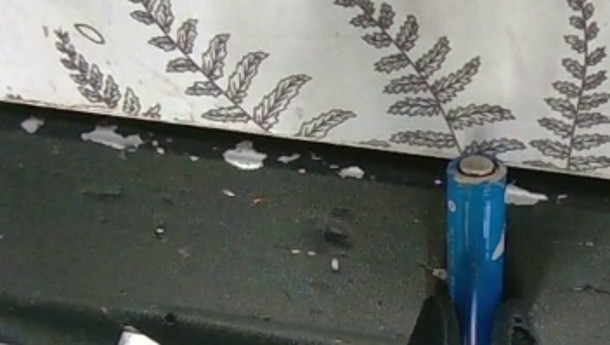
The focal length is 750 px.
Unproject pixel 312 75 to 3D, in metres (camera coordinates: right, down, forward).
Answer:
(0.002, -0.017, 0.134)

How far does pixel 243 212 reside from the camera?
5.99 inches

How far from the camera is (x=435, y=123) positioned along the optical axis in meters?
0.131

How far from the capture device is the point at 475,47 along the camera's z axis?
0.401 ft

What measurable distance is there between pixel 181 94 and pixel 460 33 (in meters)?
0.052

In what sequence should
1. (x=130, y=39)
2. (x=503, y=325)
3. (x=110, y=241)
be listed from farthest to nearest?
(x=110, y=241) → (x=130, y=39) → (x=503, y=325)

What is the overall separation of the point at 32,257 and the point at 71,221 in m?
0.015

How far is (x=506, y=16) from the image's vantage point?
11.8cm

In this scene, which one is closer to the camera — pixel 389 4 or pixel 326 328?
pixel 389 4

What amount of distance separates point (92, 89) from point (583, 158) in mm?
89

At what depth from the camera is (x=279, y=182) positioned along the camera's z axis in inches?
5.76

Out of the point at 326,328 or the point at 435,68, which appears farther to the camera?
the point at 326,328

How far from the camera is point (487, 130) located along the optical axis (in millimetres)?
129

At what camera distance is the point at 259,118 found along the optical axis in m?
0.142

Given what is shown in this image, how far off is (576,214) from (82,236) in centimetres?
10.0

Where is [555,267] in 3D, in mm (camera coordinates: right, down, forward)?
(47, 18, 137)

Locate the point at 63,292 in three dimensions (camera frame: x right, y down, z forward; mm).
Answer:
(-51, 26, 177)

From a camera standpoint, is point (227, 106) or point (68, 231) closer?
point (227, 106)

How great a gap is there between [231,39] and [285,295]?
5.4cm

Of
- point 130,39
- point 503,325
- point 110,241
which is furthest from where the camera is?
point 110,241

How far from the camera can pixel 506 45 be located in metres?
0.120

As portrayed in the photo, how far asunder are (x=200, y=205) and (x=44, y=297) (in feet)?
0.159

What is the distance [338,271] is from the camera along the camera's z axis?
15.2cm
